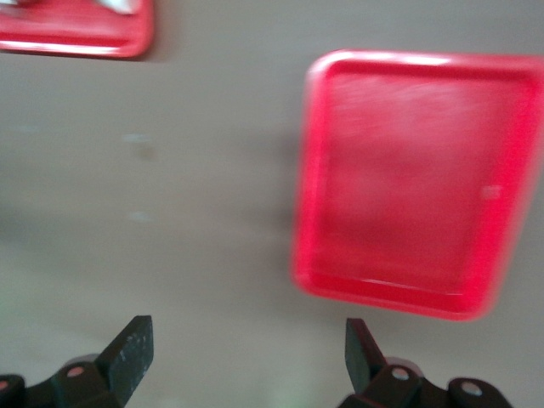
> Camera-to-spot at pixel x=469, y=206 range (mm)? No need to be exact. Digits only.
423
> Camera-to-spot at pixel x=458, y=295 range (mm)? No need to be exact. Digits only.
457
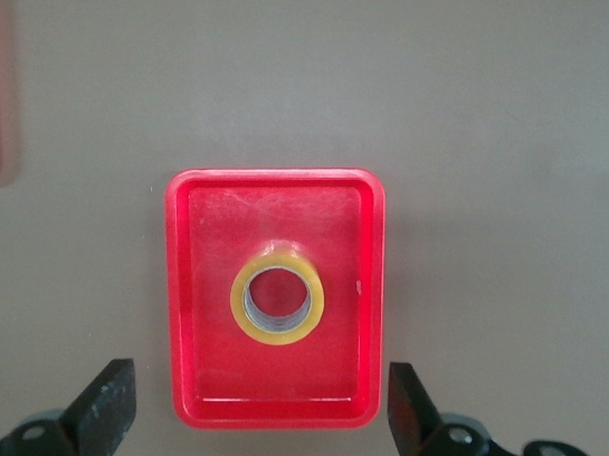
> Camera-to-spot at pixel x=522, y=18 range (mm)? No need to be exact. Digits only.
523
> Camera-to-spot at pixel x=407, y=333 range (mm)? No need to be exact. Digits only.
576
